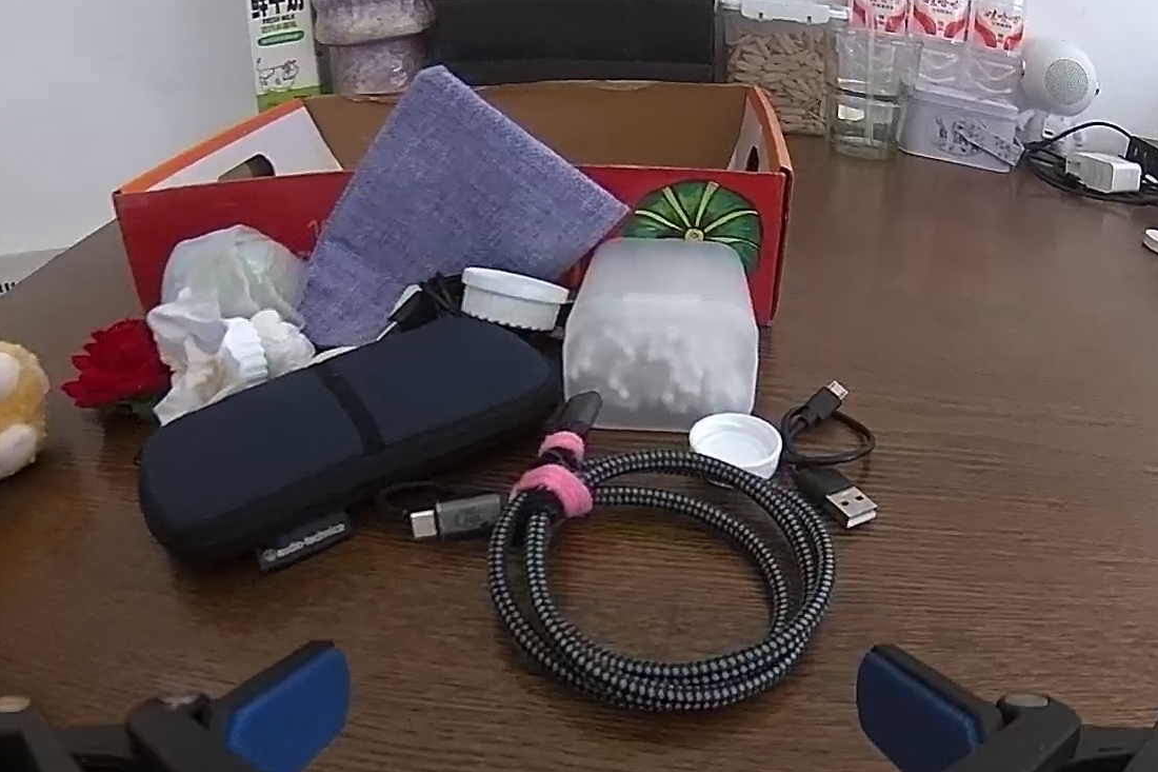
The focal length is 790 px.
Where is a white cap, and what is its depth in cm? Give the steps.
Location: (737, 443)
Edges: (694, 422), (781, 456)
Apparent span = √((781 − 694)² + (456 − 422)²) = 93 px
True span ≈ 3.1 cm
Depth = focal length × true span ÷ apparent span = 790 × 3.1 ÷ 93 = 26.3 cm
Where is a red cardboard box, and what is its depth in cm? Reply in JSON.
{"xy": [679, 125], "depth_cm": 49.2}
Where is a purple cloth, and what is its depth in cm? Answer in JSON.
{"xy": [458, 199], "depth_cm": 30.1}
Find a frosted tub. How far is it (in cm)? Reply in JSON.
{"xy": [663, 347], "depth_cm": 25.7}
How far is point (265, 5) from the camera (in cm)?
64.6
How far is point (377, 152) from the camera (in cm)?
28.9
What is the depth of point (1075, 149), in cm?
65.3
